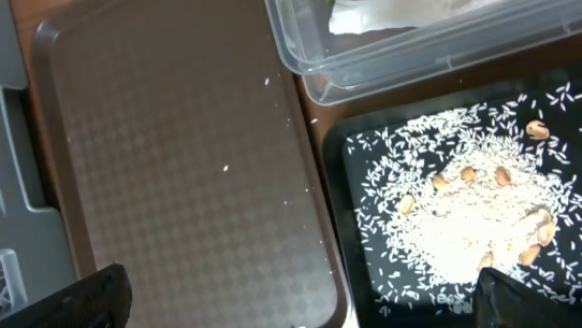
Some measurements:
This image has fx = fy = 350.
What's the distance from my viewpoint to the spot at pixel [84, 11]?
394 mm
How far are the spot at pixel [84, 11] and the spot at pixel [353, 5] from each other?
307 mm
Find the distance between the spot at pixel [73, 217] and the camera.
410 mm
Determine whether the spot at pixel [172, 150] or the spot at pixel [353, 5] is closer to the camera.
the spot at pixel [353, 5]
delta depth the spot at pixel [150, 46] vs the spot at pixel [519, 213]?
108 mm
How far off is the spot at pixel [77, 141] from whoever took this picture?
406 mm
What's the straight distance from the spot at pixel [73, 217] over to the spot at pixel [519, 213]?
457 mm
